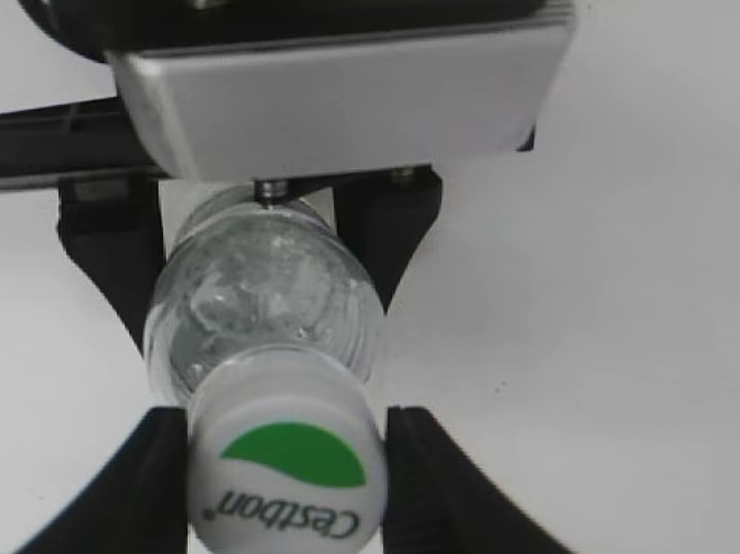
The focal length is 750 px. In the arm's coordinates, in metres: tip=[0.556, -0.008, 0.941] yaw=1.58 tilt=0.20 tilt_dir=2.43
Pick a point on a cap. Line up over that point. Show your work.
Cap: at (285, 490)
Spot straight below the gripper: (289, 467)
Gap right in the image ≈ -0.002 m
Gap up in the image ≈ 0.002 m
Image right, in the arm's axes = (cos(yaw), sin(yaw)) = (cos(1.58), sin(1.58)) = (-0.009, 1.000)
Image up, in the arm's axes = (-sin(yaw), cos(yaw)) = (-1.000, -0.009)
Move = gap right · image right + gap up · image up = -0.002 · (-0.009, 1.000) + 0.002 · (-1.000, -0.009) = (-0.002, -0.002) m
New position = tip + move = (0.556, -0.008) + (-0.002, -0.002) = (0.554, -0.010) m
Distance to move = √((-0.002)² + (-0.002)²) = 0.003 m
Lined up before moving (within 0.02 m)? 0.003 < 0.02, so yes
